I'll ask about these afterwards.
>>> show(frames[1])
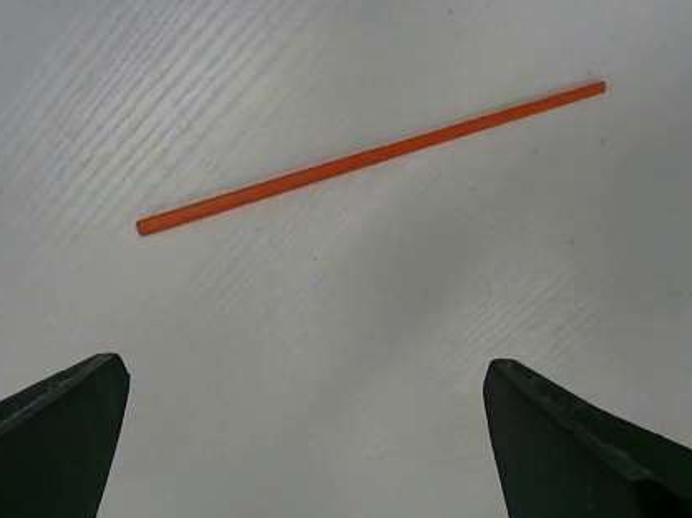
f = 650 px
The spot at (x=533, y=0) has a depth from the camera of 23.5 centimetres.
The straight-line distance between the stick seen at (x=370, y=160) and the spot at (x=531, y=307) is 8.8 centimetres.
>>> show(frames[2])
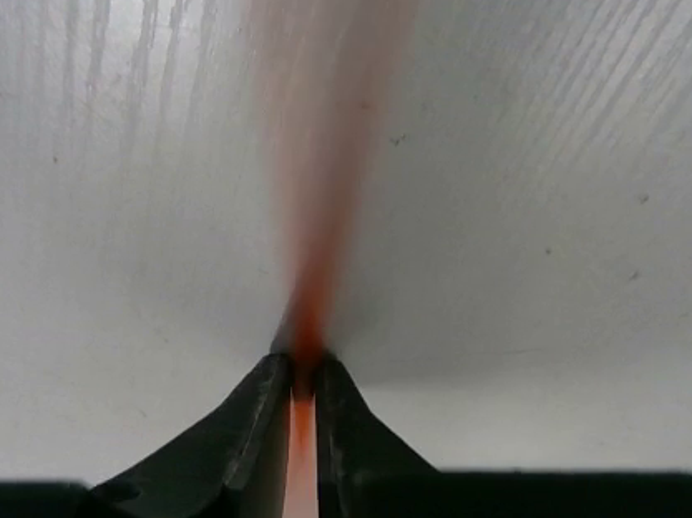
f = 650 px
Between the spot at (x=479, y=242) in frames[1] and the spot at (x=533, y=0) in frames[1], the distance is 8.8 centimetres.
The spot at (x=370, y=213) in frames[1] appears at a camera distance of 25.7 centimetres.
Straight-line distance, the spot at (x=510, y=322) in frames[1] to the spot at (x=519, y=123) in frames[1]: 7.9 centimetres.
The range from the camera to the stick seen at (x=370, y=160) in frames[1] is 25.1 centimetres.
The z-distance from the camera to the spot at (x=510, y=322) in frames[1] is 26.5 centimetres.
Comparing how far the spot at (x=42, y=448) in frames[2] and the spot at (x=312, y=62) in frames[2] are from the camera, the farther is the spot at (x=42, y=448) in frames[2].
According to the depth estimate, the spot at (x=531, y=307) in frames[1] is 26.3 centimetres from the camera.
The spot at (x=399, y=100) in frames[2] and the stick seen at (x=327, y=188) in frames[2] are 2.0 centimetres apart.
